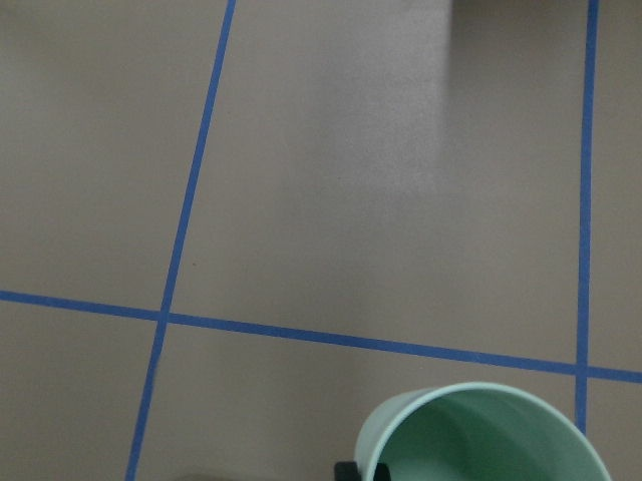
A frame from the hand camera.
I need to know if pixel (x=278, y=128) is closer than 100 centimetres to the camera.
Yes.
Need depth of pixel (x=379, y=246) from the camera. A rough figure will do.
Around 46 centimetres.
does the camera sit more than 70 centimetres from pixel (x=99, y=344)
No.
Distance from camera to pixel (x=619, y=126): does it exceed 66 centimetres?
No.
I want to know how far pixel (x=340, y=341) is from the camera. A rough figure will do.
Around 45 centimetres.
